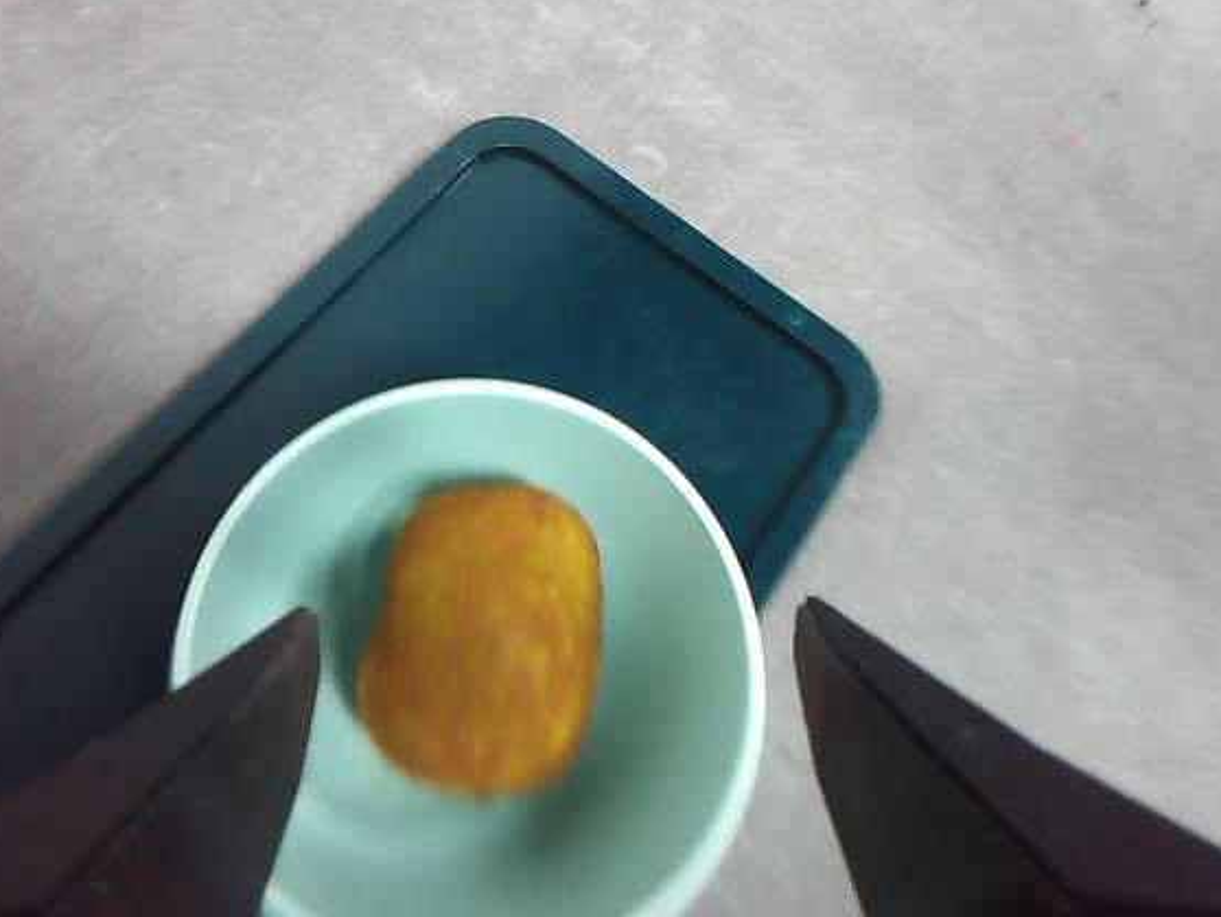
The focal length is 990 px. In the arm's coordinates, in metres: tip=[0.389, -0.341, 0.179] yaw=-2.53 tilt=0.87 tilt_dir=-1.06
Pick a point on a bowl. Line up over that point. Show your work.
Bowl: pixel (629, 834)
Where the gripper would land: (513, 768)
Offset right in the picture ~ 0.026 m
Offset up in the picture ~ -0.012 m
Picture right, in the arm's axes = (cos(yaw), sin(yaw)) = (cos(-2.53), sin(-2.53)) = (-0.819, -0.574)
Picture up, in the arm's axes = (-sin(yaw), cos(yaw)) = (0.574, -0.819)
Move = offset right * picture right + offset up * picture up = 0.026 * (-0.819, -0.574) + (-0.012) * (0.574, -0.819) = (-0.028, -0.005) m
Target = tip + move = (0.389, -0.341) + (-0.028, -0.005) = (0.361, -0.346) m
Length of the move = sqrt((-0.028)**2 + (-0.005)**2) = 0.028 m
Lined up already (within 0.02 m)? 0.028 >= 0.02, so no
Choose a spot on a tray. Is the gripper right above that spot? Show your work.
Tray: pixel (517, 261)
Where the gripper would land: (513, 768)
Offset right in the picture ~ 0.000 m
Offset up in the picture ~ 0.157 m
Picture right, in the arm's axes = (cos(yaw), sin(yaw)) = (cos(-2.53), sin(-2.53)) = (-0.819, -0.574)
Picture up, in the arm's axes = (-sin(yaw), cos(yaw)) = (0.574, -0.819)
Move = offset right * picture right + offset up * picture up = 0.000 * (-0.819, -0.574) + 0.157 * (0.574, -0.819) = (0.090, -0.129) m
Target = tip + move = (0.389, -0.341) + (0.090, -0.129) = (0.479, -0.470) m
Length of the move = sqrt(0.090**2 + (-0.129)**2) = 0.157 m
Lined up (within 0.02 m)? 0.157 >= 0.02, so no
